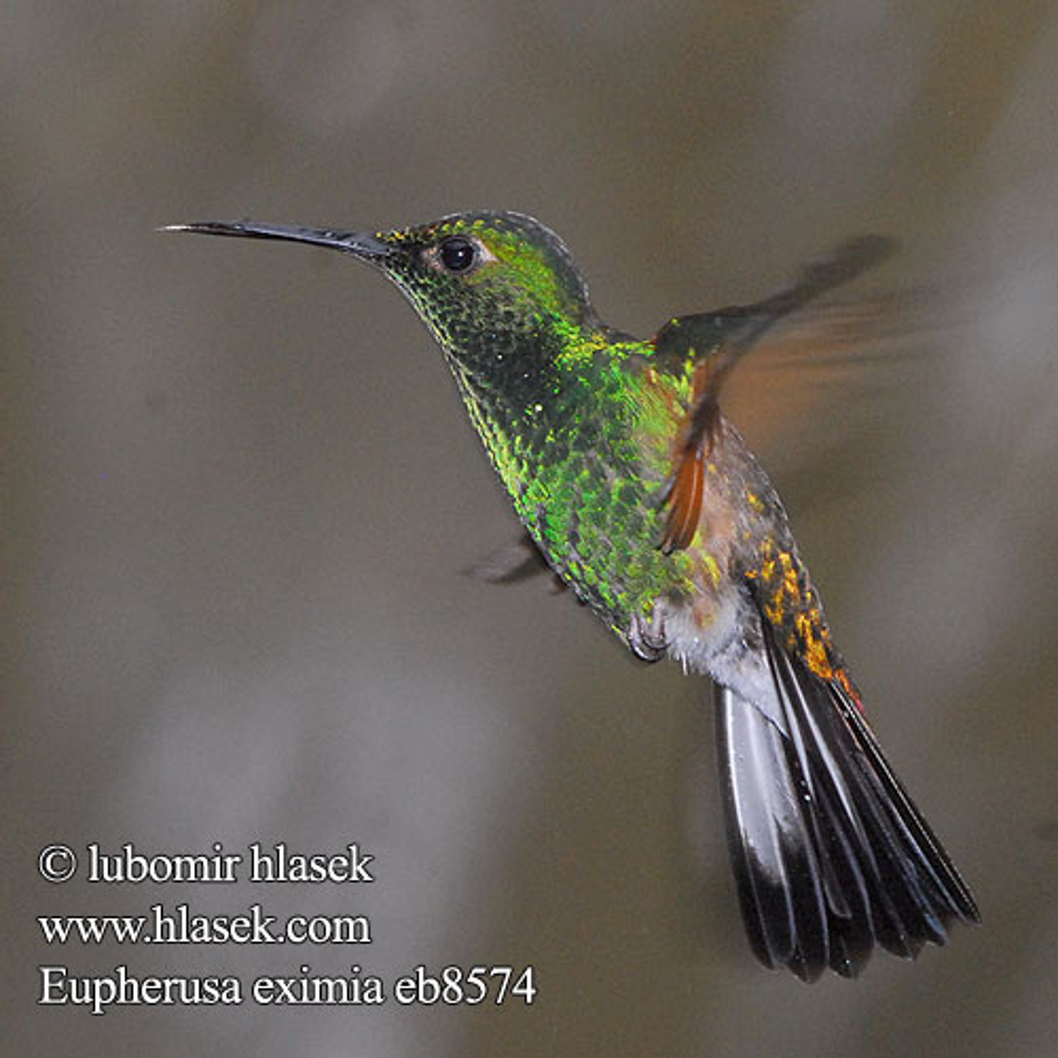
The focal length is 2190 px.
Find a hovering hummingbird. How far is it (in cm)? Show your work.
Pixel: (680, 561)
Edge pixels: (477, 212), (915, 955)
Size in pixels = sqrt((915 - 477)^2 + (955 - 212)^2) = 862 px
Actual size ≈ 7.4 cm
Depth = focal length * actual size / size in pixels = 2190 * 7.4 / 862 = 18.8 cm
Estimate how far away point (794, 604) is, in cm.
19.3
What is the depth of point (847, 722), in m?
0.19
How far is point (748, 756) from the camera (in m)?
0.20
